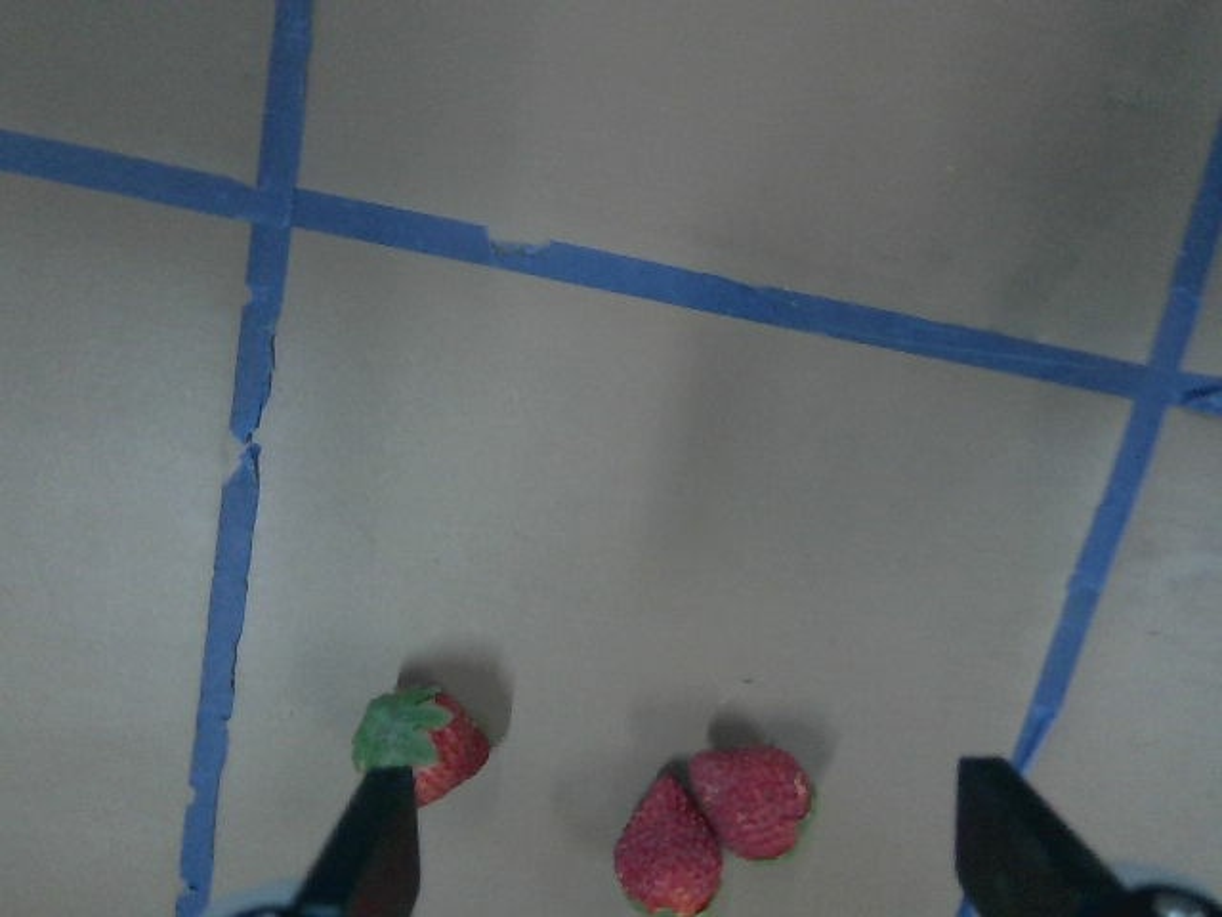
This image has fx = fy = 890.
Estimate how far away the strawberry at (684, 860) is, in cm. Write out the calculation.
Actual span: about 3.0 cm
Edge pixels: (629, 822), (718, 884)
Span in the image = sqrt((718 - 629)^2 + (884 - 822)^2) = 108 px
Depth = focal length * actual span / span in the image = 890 * 3.0 / 108 = 24.7 cm
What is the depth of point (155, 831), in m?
0.265
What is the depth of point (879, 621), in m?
0.263
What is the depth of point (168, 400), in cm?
23.5
